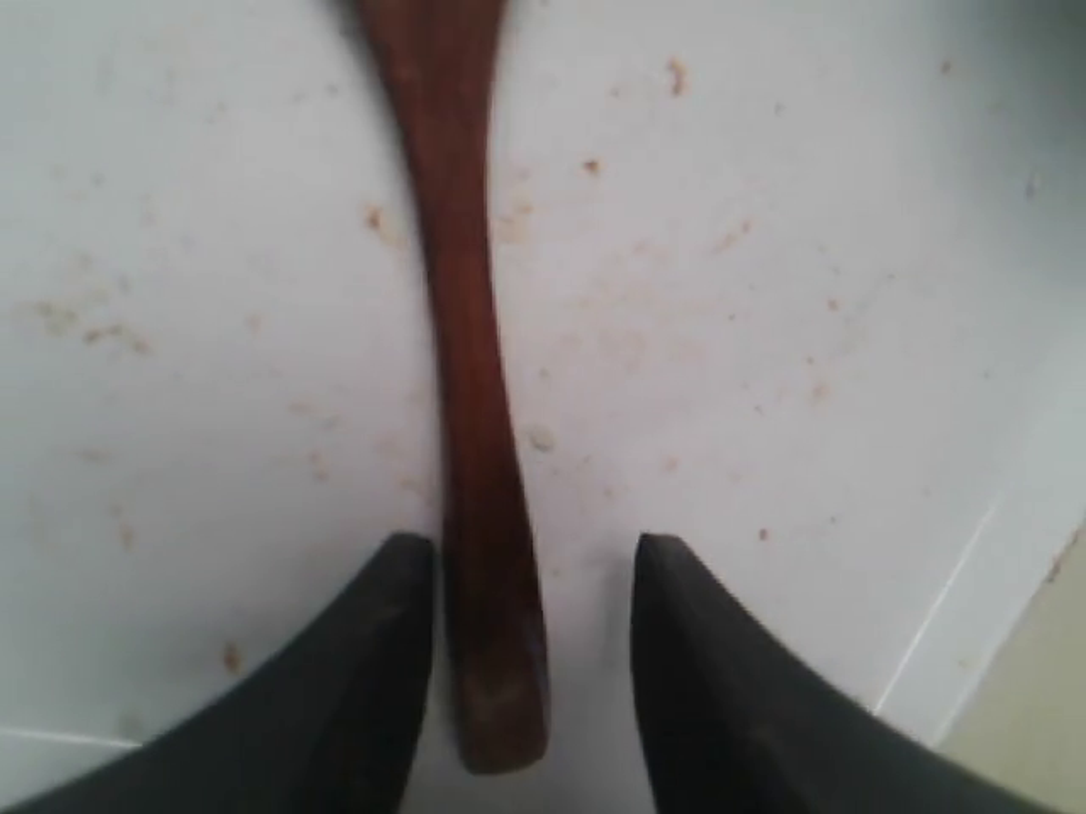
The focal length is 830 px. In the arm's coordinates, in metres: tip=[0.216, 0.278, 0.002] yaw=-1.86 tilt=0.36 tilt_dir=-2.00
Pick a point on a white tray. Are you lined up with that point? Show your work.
White tray: pixel (764, 255)
Going straight down, the gripper lands at: (526, 573)
Gap right in the picture ~ 0.043 m
Gap up in the picture ~ 0.043 m
Picture right, in the arm's axes = (cos(yaw), sin(yaw)) = (cos(-1.86), sin(-1.86)) = (-0.285, -0.958)
Picture up, in the arm's axes = (-sin(yaw), cos(yaw)) = (0.958, -0.285)
Move = gap right * picture right + gap up * picture up = 0.043 * (-0.285, -0.958) + 0.043 * (0.958, -0.285) = (0.029, -0.053) m
Target = tip + move = (0.216, 0.278) + (0.029, -0.053) = (0.245, 0.225) m
Length of the move = sqrt(0.029**2 + (-0.053)**2) = 0.060 m
Lined up (within 0.02 m)? 0.060 >= 0.02, so no
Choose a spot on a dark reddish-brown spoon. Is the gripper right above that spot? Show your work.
Dark reddish-brown spoon: pixel (467, 340)
Going straight down, the gripper lands at: (526, 573)
Gap right in the picture ~ -0.007 m
Gap up in the picture ~ 0.037 m
Picture right, in the arm's axes = (cos(yaw), sin(yaw)) = (cos(-1.86), sin(-1.86)) = (-0.285, -0.958)
Picture up, in the arm's axes = (-sin(yaw), cos(yaw)) = (0.958, -0.285)
Move = gap right * picture right + gap up * picture up = -0.007 * (-0.285, -0.958) + 0.037 * (0.958, -0.285) = (0.037, -0.004) m
Target = tip + move = (0.216, 0.278) + (0.037, -0.004) = (0.253, 0.274) m
Length of the move = sqrt(0.037**2 + (-0.004)**2) = 0.037 m
Lined up (within 0.02 m)? 0.037 >= 0.02, so no
